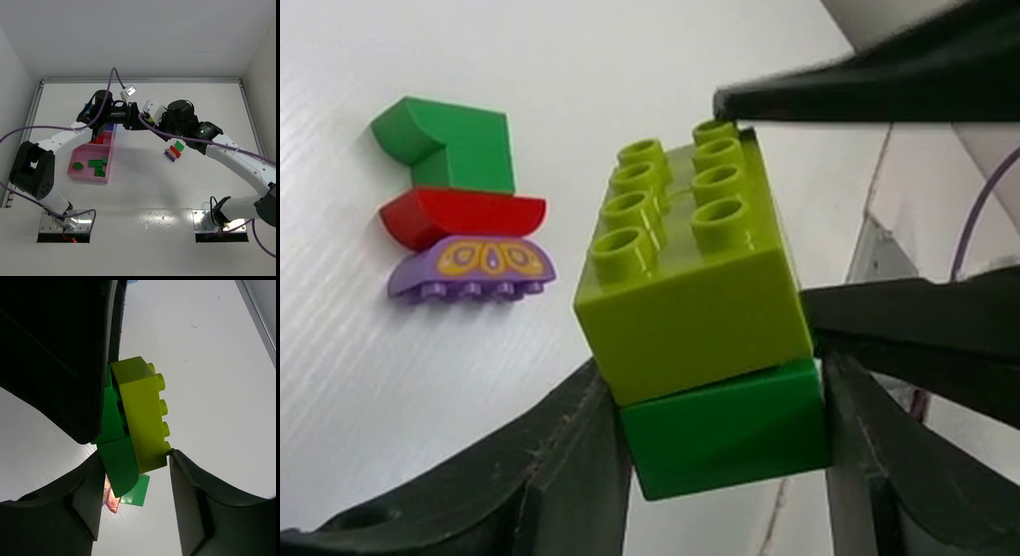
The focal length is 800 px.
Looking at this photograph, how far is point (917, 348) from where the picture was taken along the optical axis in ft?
0.49

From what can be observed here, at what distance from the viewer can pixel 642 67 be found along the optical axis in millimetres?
486

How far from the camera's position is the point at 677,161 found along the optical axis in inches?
6.12

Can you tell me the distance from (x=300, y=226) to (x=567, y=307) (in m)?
0.13

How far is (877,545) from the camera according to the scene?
2.92 inches

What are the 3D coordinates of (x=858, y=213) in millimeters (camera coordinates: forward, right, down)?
(618, 166, -51)

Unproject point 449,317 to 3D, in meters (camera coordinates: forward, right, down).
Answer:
(0.365, -0.087, 0.017)

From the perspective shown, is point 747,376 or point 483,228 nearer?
point 747,376

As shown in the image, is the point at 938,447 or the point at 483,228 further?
the point at 483,228

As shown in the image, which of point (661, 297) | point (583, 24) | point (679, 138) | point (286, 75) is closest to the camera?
point (661, 297)

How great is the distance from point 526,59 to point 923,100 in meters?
0.32

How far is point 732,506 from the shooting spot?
45.4 cm

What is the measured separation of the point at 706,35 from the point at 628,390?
45.1cm

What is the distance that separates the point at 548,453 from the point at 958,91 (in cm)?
9.0

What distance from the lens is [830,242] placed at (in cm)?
58.2

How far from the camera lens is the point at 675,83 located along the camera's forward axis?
1.651 feet

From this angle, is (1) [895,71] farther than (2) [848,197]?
No

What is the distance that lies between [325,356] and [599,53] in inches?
9.09

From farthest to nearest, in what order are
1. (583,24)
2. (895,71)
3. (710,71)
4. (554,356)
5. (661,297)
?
(710,71)
(583,24)
(554,356)
(895,71)
(661,297)

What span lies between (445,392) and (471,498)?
0.28m

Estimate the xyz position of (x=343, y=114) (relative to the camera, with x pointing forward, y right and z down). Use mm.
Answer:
(355, -128, -69)

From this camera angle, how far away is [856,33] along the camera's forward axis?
2.384ft

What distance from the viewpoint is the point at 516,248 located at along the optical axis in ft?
1.18
